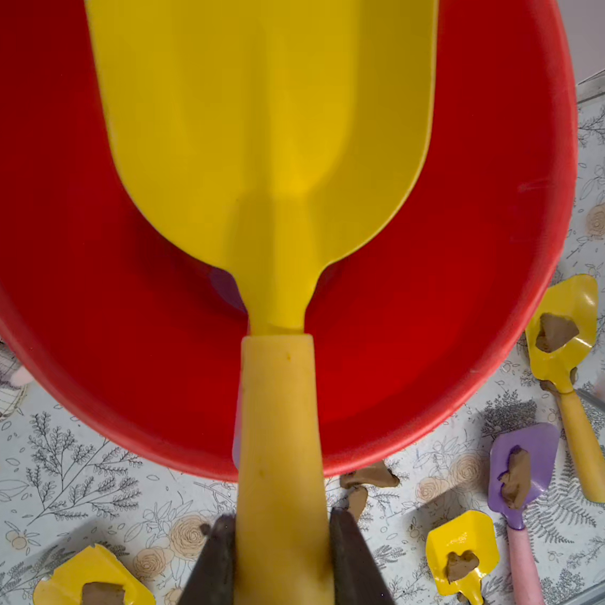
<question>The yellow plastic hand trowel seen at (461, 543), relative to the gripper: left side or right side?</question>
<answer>right</answer>
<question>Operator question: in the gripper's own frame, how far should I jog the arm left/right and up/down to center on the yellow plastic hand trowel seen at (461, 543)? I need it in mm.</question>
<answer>right 178 millimeters; down 252 millimeters</answer>
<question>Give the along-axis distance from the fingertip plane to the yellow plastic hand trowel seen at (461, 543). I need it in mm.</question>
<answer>163 millimeters</answer>
